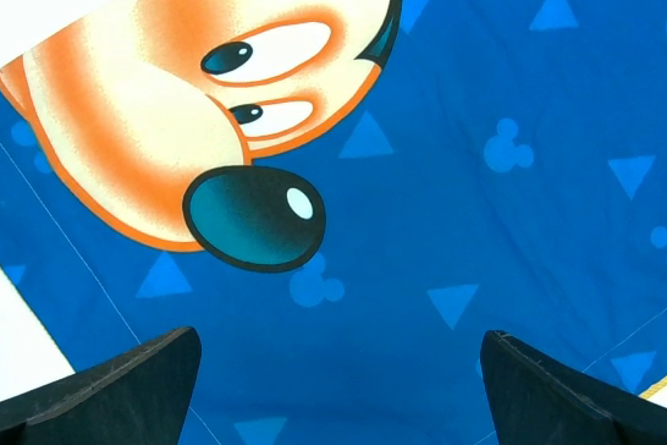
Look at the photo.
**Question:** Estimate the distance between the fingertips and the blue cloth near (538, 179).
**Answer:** approx. 22.9cm

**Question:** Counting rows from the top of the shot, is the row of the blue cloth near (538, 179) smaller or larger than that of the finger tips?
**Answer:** smaller

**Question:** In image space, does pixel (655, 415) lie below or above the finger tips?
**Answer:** below

